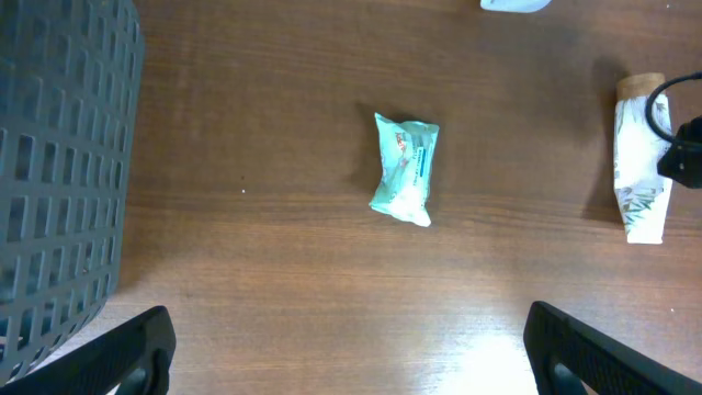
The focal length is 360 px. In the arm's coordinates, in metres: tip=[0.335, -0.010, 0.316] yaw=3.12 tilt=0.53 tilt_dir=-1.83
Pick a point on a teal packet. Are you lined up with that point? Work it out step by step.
Teal packet: pixel (408, 137)
Spot straight below the gripper: (314, 242)
Error right in the picture ≈ 0.102 m
Error up in the picture ≈ 0.120 m
Picture right, in the arm's axes = (cos(yaw), sin(yaw)) = (cos(3.12), sin(3.12)) = (-1.000, 0.022)
Picture up, in the arm's axes = (-sin(yaw), cos(yaw)) = (-0.022, -1.000)
Move = error right × picture right + error up × picture up = 0.102 × (-1.000, 0.022) + 0.120 × (-0.022, -1.000) = (-0.105, -0.118) m
Target = tip + move = (0.335, -0.010) + (-0.105, -0.118) = (0.230, -0.128) m
Distance to move = √((-0.105)² + (-0.118)²) = 0.158 m
Lined up (within 0.02 m)? 0.158 ≥ 0.02, so no
